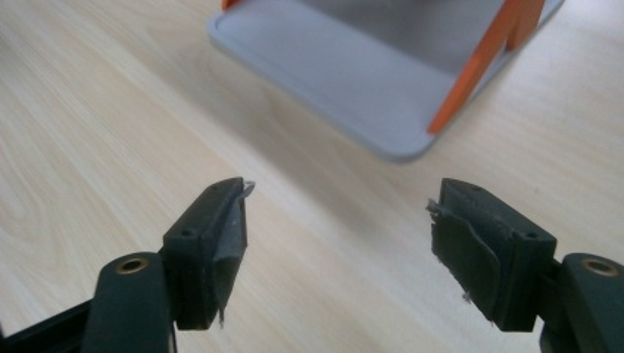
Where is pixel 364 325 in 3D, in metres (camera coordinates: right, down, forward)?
(0.030, 0.084, 0.180)

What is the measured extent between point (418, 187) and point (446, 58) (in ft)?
0.402

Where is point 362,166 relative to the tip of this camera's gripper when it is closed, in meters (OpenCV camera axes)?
(0.028, -0.013, 0.115)

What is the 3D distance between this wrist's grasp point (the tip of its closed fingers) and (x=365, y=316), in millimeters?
104

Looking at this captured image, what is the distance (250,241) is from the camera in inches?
8.23

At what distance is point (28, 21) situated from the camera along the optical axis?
0.357 meters

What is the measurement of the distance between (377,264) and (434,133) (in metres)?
0.101

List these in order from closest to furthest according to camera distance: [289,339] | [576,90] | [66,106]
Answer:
[289,339], [576,90], [66,106]

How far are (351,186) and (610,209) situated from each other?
0.528 feet

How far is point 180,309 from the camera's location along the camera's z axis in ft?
0.228

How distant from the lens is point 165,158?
0.808 ft

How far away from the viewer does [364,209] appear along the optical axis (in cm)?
21.3

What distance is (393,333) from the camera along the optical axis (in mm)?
177

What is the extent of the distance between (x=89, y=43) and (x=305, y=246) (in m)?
0.313

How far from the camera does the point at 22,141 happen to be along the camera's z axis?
0.875 ft

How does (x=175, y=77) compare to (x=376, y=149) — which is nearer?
(x=376, y=149)

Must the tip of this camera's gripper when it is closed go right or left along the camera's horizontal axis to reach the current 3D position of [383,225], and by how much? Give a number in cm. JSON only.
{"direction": "right", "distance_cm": 3.7}

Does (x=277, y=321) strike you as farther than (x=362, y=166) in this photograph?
No

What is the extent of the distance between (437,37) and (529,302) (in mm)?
262

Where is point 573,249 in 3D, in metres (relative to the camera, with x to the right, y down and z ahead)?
(0.156, 0.044, 0.189)

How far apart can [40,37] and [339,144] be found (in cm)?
34.9

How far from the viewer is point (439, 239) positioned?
0.094 m

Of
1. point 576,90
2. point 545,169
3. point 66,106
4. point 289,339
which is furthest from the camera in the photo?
point 66,106

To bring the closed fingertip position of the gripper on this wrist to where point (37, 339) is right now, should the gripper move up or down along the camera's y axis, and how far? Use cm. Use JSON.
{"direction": "down", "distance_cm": 2.2}

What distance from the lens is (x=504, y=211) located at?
0.076 m

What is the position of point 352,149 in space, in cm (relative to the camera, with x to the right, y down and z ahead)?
(3.0, -2.0, 23.5)

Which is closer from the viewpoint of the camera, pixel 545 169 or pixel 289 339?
pixel 289 339
